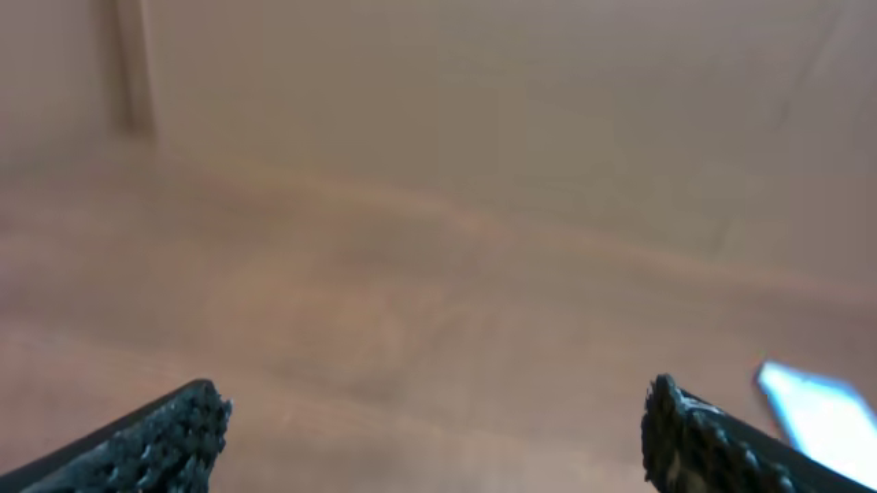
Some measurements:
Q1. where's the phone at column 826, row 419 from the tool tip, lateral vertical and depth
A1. Roughly 30.7 centimeters to the right, 20.5 centimeters down and 18.4 centimeters forward.

